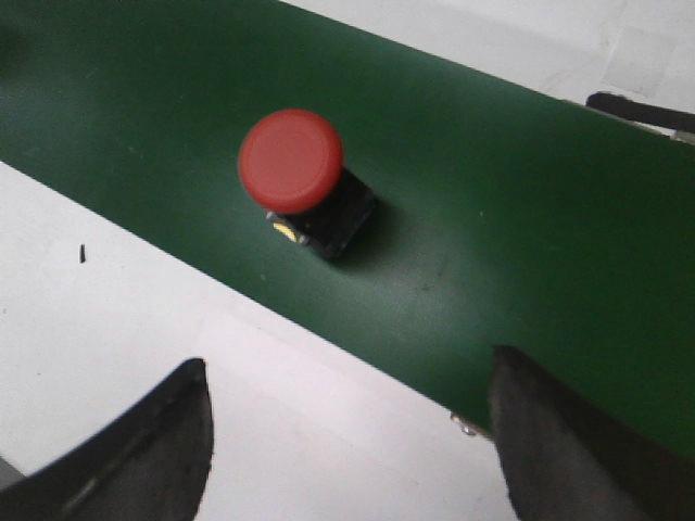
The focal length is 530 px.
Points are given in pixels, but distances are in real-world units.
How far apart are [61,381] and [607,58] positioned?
39.0cm

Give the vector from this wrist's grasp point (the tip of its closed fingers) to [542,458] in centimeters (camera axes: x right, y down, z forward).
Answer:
(3.0, 0.3, -2.8)

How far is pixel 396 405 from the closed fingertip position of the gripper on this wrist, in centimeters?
19.4

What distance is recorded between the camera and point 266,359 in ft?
1.05

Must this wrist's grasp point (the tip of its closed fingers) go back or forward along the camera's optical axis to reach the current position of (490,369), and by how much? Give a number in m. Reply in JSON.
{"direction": "forward", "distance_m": 0.113}

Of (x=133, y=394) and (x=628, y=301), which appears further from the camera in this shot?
(x=133, y=394)

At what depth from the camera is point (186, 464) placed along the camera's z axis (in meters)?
0.10

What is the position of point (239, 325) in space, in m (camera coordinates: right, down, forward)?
(-0.064, 0.047, 0.329)

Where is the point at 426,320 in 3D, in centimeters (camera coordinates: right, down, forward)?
(3.7, 3.2, 23.9)

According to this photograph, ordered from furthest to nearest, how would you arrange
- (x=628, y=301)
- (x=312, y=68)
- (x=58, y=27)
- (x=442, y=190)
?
(x=58, y=27) > (x=312, y=68) > (x=442, y=190) > (x=628, y=301)

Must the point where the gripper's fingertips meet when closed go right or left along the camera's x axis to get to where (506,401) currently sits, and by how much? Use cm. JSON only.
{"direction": "right", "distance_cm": 2.8}

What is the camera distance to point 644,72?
1.034 feet

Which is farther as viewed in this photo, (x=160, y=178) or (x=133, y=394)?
(x=133, y=394)

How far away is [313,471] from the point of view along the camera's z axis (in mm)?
301

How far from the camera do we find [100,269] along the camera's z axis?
1.166 ft

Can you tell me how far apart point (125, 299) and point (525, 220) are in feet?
0.82

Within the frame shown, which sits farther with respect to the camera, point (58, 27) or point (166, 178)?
point (58, 27)

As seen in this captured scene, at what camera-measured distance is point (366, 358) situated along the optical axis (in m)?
0.24

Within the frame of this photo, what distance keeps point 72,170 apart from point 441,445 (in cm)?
25.0

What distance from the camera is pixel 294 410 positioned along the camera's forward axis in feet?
1.02

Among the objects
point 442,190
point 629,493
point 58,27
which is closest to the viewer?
point 629,493

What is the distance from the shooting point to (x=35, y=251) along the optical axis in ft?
1.21

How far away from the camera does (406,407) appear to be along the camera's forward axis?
299 mm

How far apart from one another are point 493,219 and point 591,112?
2.61 inches

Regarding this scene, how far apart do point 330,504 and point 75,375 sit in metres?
0.18

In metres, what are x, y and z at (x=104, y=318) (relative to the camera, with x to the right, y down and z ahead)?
(-0.154, 0.045, 0.347)
